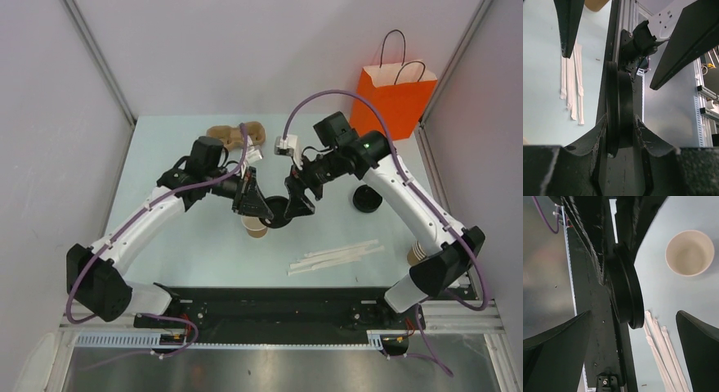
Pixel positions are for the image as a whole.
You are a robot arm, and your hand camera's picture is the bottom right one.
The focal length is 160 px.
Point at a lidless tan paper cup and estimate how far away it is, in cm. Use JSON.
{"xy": [690, 252], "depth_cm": 38.0}
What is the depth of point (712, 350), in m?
0.081
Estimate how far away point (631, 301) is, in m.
0.135
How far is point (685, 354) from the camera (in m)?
0.126
